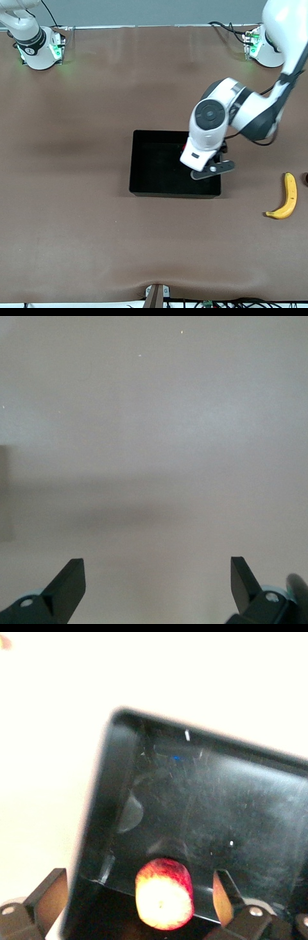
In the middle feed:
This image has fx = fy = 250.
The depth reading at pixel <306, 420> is 57.9 cm.
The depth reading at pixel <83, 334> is 61.0 cm.
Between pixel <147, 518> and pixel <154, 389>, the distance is 32.1 cm.
